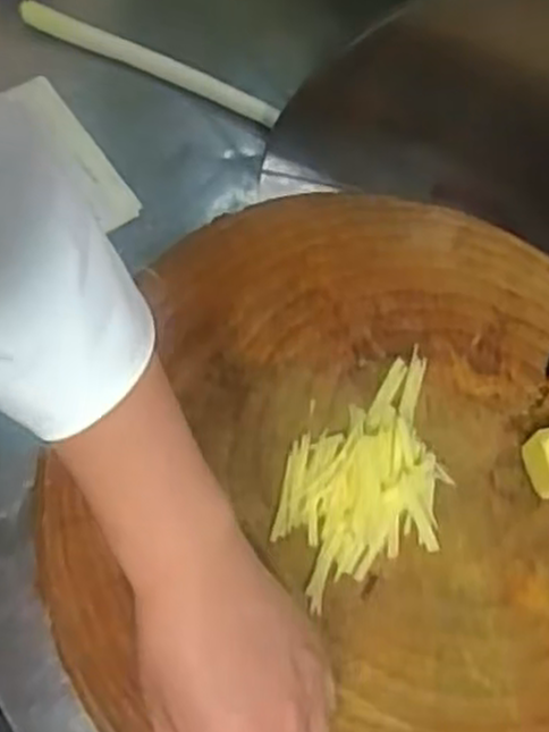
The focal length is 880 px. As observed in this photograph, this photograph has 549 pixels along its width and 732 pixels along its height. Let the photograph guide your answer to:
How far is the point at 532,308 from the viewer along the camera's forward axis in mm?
612

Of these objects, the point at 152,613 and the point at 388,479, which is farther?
the point at 388,479

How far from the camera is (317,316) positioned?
595mm

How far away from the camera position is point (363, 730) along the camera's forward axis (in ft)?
1.66

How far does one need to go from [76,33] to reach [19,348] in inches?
19.96

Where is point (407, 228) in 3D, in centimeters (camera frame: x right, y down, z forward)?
(9.2, -9.6, 61.8)

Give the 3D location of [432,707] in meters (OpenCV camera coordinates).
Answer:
(0.083, 0.181, 0.514)

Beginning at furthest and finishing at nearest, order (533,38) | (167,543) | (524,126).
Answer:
(524,126), (533,38), (167,543)

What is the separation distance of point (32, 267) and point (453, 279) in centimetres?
33.8

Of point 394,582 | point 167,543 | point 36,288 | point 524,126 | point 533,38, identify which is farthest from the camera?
point 524,126

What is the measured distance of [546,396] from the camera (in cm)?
59.4

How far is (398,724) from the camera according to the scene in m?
0.51

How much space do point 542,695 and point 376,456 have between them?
0.15 metres

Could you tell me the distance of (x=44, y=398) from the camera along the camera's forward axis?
14.94 inches

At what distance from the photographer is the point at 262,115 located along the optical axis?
30.43 inches

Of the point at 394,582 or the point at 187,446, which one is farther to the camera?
the point at 394,582

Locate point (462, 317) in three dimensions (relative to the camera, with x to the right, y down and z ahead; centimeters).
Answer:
(12.5, -3.4, 60.4)

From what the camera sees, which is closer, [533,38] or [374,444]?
[374,444]

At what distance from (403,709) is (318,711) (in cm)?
8.8

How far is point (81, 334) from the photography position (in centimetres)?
37.3

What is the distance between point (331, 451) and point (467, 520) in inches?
3.62

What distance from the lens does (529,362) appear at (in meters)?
0.60

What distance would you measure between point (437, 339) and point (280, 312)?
0.10 metres
